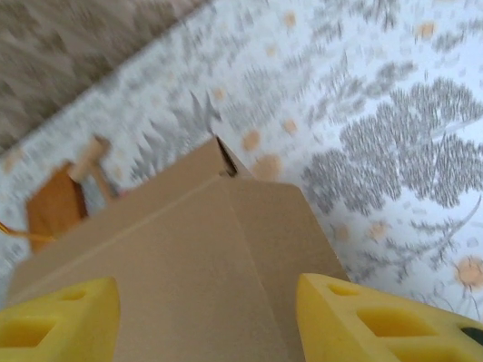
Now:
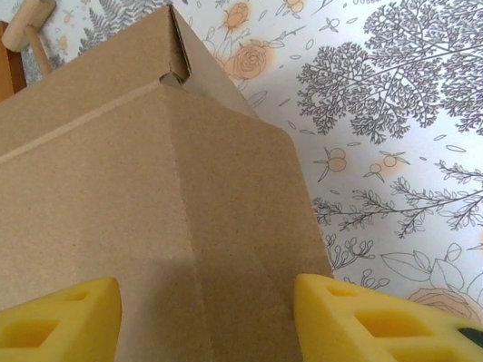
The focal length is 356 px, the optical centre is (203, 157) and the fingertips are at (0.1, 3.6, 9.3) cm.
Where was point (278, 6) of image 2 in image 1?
[279, 132]
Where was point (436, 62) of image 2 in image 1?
[391, 157]
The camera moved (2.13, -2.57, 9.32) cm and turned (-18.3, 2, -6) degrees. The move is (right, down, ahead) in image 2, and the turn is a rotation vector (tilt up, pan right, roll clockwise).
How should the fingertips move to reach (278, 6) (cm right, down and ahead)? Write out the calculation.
Match in image 1: (279, 132)
Lens distortion: small
Without the rotation = (279, 132) rotated by (18.3, -2, 6) degrees = (280, 20)
Parallax in y = 20 - 6 = 14 px
Pixels from centre = 20 - 157 = -137 px
Depth = (focal length · move down - pixels from centre · move ahead) / parallax = (356 · (-2.57) - (-137) · 9.32) / 14 = (-914.92 - (-1276.84)) / 14 = 361.92 / 14 = 25.9 cm
Right of the camera = (x - centre x) · depth / focal length = (278 - 203) · 25.9 / 356 = 5.5 cm
Down from the camera = (y - centre y) · depth / focal length = (6 - 157) · 25.9 / 356 = -11.0 cm
From the fingertips = (right, down, depth) - fingertips = (5.5, -11.0, 25.9) - (0.1, 3.6, 9.3) = (5.4, -14.6, 16.6) cm
If I closed now, would that point be between the fingertips? no
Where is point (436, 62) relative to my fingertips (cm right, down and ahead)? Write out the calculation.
Match in image 1: (391, 157)
Lens distortion: small
Without the rotation = (391, 157) rotated by (18.3, -2, 6) degrees = (388, 61)
Parallax in x = 388 - 436 = -48 px
Pixels from centre = 388 - 203 = 185 px
Depth = (focal length · move right - pixels from centre · move ahead) / parallax = (356 · 2.13 - 185 · 9.32) / (-48) = (758.28 - 1724.2) / (-48) = -965.92 / (-48) = 20.1 cm
Right of the camera ≈ 13.4 cm
Down from the camera ≈ -5.4 cm
From the fingertips = (right, down, depth) - fingertips = (13.4, -5.4, 20.1) - (0.1, 3.6, 9.3) = (13.3, -9.0, 10.8) cm
If I closed now, would that point be between the fingertips? no
